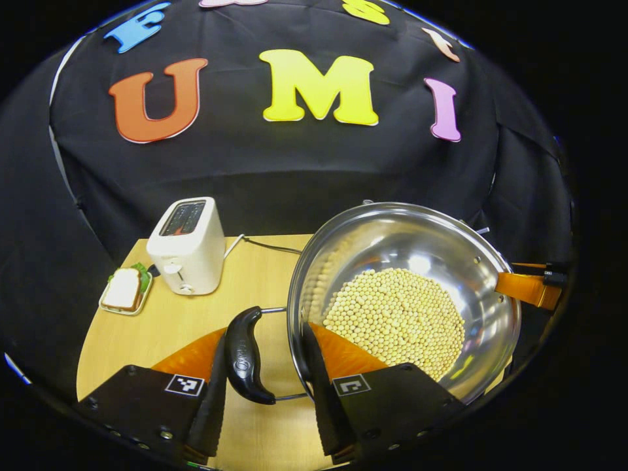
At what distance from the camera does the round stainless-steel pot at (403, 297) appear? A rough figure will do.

0.23m

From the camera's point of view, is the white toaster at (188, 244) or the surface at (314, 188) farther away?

The surface at (314, 188)

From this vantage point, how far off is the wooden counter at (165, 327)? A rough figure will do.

0.30m

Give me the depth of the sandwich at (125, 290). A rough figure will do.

0.30m

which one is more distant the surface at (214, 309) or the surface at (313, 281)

The surface at (214, 309)

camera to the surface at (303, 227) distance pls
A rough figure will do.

0.71m

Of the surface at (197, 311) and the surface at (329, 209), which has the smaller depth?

The surface at (197, 311)

